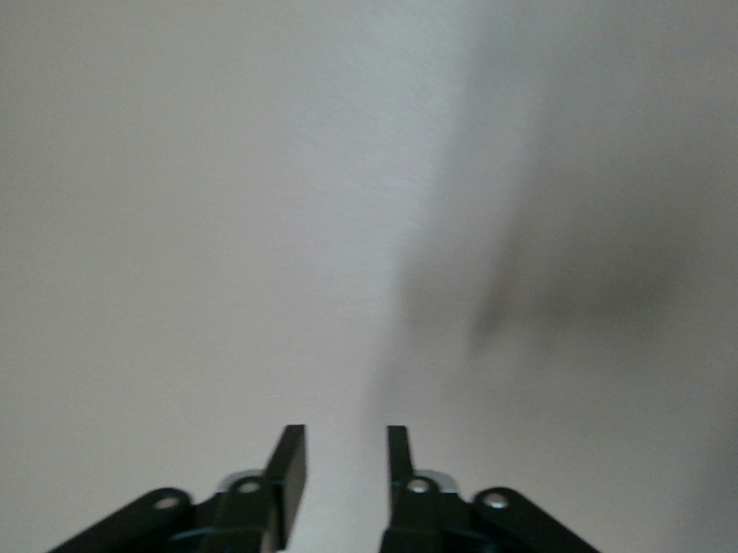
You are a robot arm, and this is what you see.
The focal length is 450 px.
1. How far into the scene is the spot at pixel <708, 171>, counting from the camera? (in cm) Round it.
19 cm
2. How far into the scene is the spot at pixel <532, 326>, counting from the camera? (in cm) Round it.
22 cm
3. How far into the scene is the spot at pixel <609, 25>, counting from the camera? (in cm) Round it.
19 cm
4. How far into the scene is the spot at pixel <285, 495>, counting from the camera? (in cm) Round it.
13 cm
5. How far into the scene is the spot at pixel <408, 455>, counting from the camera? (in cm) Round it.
14 cm
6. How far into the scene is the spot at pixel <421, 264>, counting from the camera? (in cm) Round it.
22 cm
